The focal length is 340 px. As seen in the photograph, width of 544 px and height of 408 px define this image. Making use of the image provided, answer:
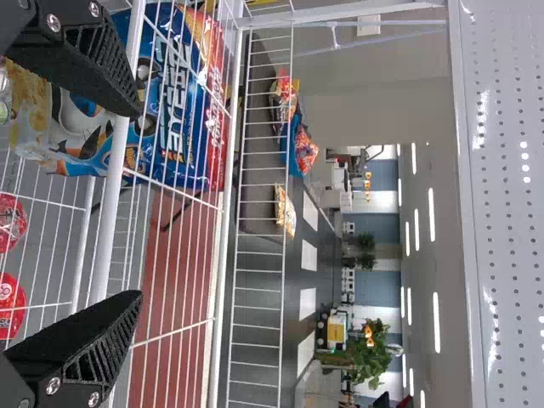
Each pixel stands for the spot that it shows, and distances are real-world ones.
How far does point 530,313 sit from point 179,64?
55.9 cm

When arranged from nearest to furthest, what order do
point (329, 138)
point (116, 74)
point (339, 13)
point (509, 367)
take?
1. point (116, 74)
2. point (509, 367)
3. point (339, 13)
4. point (329, 138)

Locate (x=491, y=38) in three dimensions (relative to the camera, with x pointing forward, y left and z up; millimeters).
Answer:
(474, -308, 234)

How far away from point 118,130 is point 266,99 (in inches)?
43.72

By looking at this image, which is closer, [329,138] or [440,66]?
[440,66]

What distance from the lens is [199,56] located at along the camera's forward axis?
0.496 m

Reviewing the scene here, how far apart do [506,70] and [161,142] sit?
1.610ft

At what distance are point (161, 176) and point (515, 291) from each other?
489 mm

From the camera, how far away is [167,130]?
47.6cm

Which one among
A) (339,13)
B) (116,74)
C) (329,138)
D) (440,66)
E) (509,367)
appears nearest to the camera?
(116,74)

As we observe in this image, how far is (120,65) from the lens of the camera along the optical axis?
0.417 ft

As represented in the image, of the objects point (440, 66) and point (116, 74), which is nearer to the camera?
point (116, 74)

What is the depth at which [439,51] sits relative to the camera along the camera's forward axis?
62.56 inches

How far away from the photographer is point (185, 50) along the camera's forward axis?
48.1 cm

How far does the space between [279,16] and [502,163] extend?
0.420 metres

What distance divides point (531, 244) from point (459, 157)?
139mm

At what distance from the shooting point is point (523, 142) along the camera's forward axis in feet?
1.437

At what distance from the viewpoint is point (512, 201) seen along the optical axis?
42.7 centimetres

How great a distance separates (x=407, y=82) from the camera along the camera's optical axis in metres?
1.644

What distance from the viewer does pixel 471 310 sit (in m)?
0.413

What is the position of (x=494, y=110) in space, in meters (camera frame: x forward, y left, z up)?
(0.453, -0.298, 0.125)

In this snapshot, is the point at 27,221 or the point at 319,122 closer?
the point at 27,221

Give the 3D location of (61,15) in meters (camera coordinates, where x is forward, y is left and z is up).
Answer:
(0.096, 0.062, 0.054)
